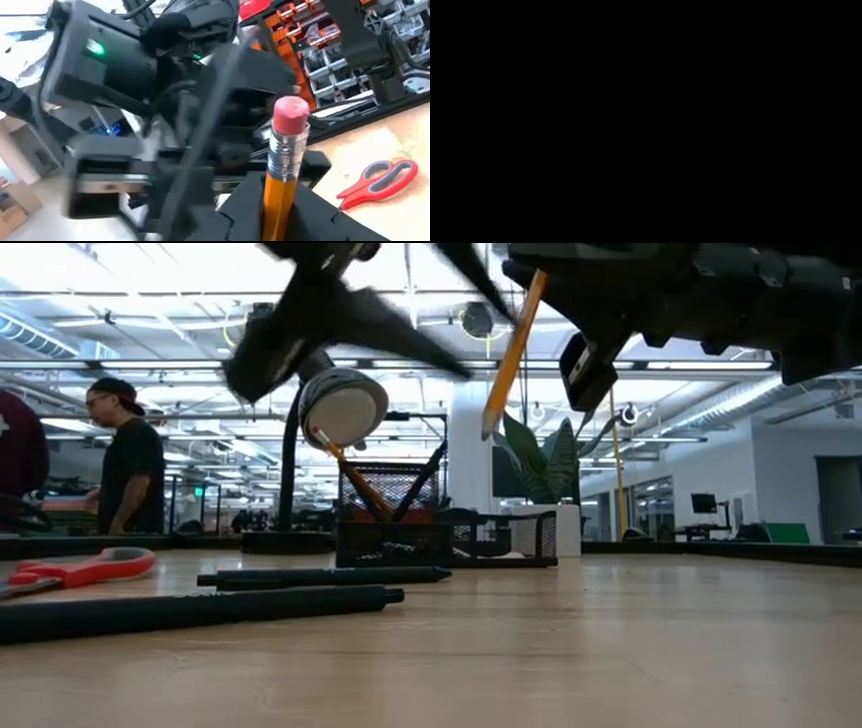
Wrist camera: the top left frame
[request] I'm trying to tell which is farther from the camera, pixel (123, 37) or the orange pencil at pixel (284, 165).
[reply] pixel (123, 37)
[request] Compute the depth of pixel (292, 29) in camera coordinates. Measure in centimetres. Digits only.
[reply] 218.0
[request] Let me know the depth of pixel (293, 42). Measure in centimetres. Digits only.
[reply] 222.7
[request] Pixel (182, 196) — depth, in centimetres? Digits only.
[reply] 15.4
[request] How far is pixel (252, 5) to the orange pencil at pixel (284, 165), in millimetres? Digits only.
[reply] 2509
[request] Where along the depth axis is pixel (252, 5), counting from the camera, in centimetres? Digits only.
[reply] 238.6
